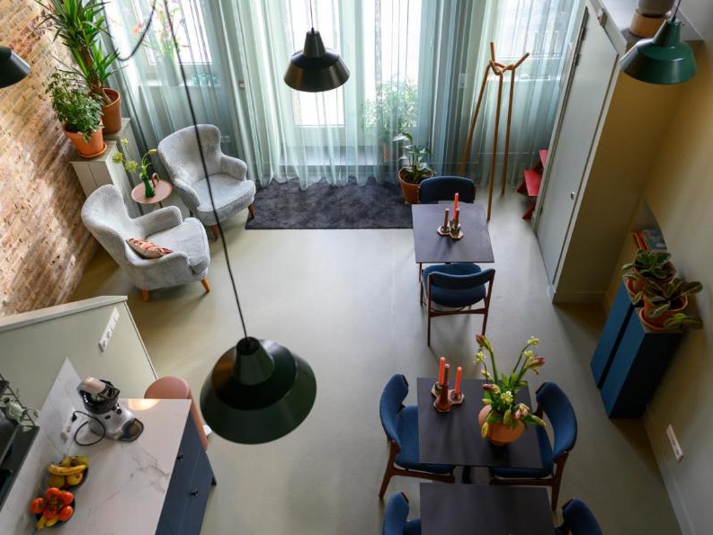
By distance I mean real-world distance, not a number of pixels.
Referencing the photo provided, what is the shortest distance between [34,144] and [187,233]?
1528 millimetres

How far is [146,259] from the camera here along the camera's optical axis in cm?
524

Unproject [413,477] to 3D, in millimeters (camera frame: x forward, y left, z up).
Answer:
(4059, -377, -1407)

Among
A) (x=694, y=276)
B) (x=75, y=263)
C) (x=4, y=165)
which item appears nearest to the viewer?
(x=694, y=276)

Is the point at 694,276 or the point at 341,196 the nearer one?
the point at 694,276

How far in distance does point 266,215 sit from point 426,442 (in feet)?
11.8

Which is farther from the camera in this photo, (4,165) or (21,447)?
(4,165)

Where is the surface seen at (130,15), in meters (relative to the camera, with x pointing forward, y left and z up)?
(5.86, 2.24, 2.50)

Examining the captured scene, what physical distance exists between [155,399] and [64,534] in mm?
895

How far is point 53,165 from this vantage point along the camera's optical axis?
5.49 meters

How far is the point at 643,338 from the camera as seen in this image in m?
3.87

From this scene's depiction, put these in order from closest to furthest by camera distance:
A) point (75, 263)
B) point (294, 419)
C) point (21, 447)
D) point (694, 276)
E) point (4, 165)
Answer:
point (294, 419) < point (21, 447) < point (694, 276) < point (4, 165) < point (75, 263)

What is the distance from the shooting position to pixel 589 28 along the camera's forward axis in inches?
184

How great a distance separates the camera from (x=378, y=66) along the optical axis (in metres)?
6.04

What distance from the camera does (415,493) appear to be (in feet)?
13.5

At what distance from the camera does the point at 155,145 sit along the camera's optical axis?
670 cm

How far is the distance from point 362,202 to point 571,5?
279 cm

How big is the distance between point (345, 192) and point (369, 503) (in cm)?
370

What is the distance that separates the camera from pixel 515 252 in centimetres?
588

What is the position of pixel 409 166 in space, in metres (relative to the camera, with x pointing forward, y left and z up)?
(6.49, -0.57, 1.09)

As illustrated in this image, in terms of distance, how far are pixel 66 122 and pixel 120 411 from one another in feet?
10.6

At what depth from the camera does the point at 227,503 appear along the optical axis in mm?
4062

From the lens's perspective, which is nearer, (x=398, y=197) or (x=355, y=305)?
(x=355, y=305)
